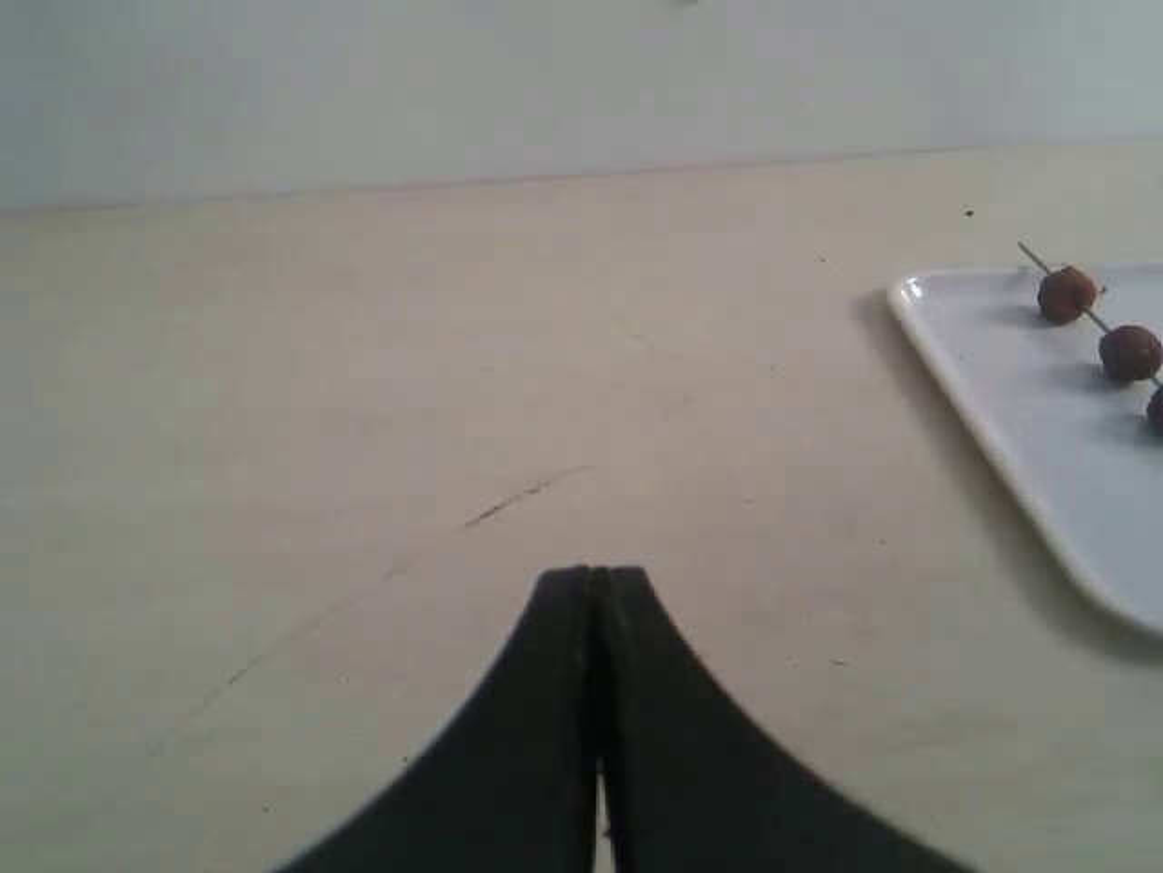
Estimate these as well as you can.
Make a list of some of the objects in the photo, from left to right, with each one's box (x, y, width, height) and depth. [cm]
- white tray: [889, 264, 274, 369], 38.9 cm
- brown ball skewer: [1018, 242, 145, 193], 42.5 cm

